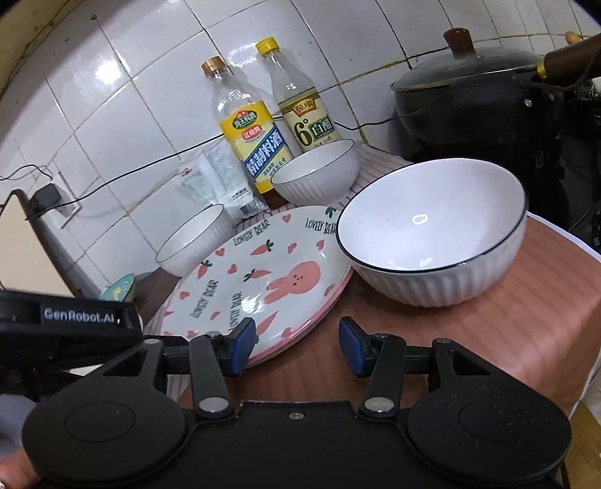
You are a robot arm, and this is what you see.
Which lies at the greater depth: the small bowl at pixel (x=316, y=173) or the bottles at pixel (x=263, y=128)? Reply in plain English. The bottles is further away.
Need depth of the black pot at pixel (x=470, y=94) from the camera. Reply in plain English. Close to 20.2 cm.
How far is the table at pixel (x=526, y=301) from me, looking through this camera? Reply in plain English. It's about 11.3 cm away.
What depth does the camera see pixel (x=418, y=363) at? Reply in plain English. 8.7 cm.
Pixel (x=201, y=197) vs pixel (x=434, y=303): is the first one farther from the camera? (yes/no) yes
